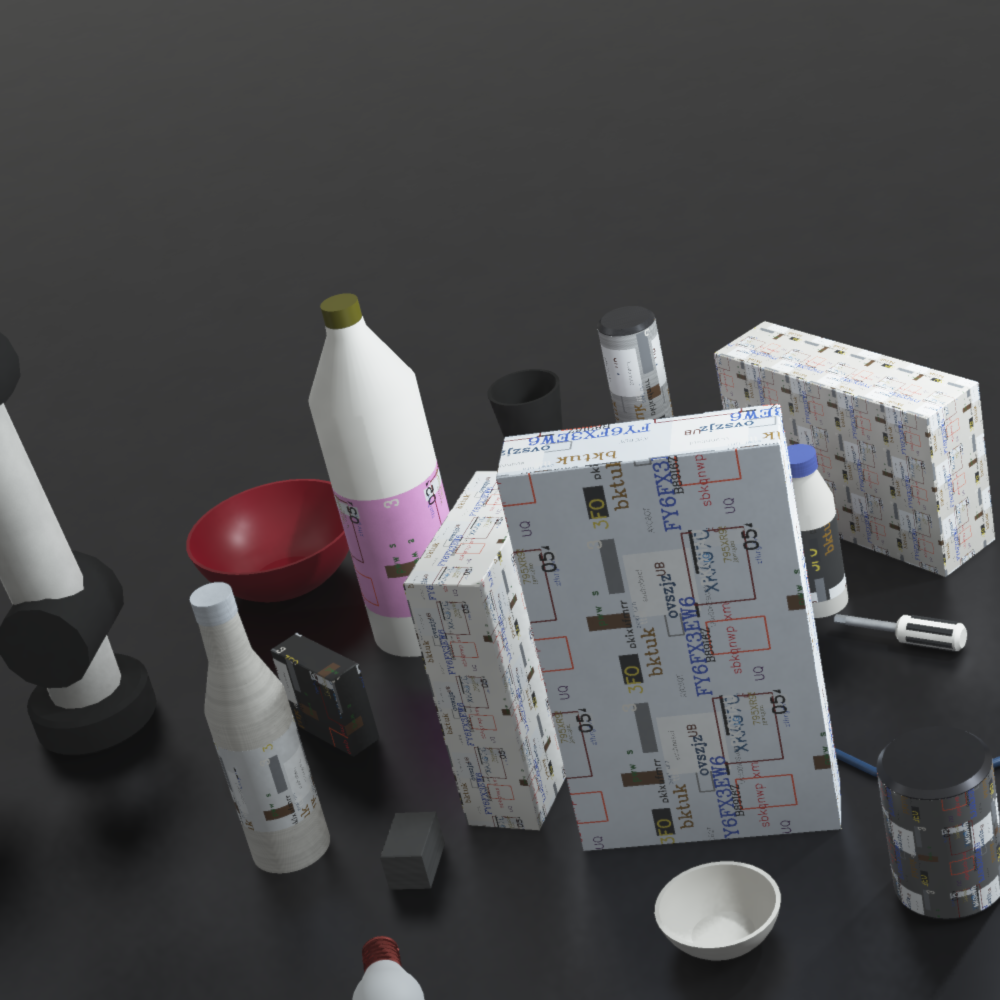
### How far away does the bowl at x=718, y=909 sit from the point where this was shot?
1.53 m

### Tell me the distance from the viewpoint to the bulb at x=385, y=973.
1.47 m

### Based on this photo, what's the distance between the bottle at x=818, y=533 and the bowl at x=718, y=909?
0.36 m

